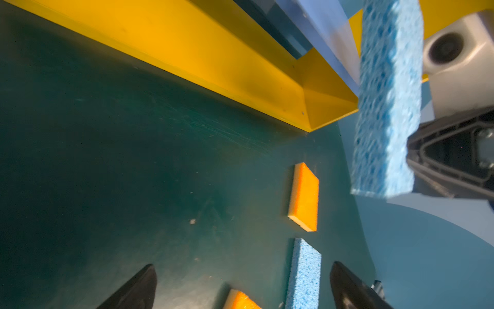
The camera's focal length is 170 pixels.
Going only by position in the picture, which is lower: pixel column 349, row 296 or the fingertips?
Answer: pixel column 349, row 296
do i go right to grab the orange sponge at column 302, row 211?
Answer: yes
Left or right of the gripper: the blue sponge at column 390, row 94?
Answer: right
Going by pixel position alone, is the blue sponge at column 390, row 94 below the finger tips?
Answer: no
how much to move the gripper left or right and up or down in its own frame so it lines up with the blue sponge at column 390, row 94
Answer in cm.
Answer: 8.1 cm right, 8.0 cm up
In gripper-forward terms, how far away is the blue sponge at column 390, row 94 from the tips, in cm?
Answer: 3.9 cm
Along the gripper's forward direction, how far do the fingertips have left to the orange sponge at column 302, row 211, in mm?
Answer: 188 mm
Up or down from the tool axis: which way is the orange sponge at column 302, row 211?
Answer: down
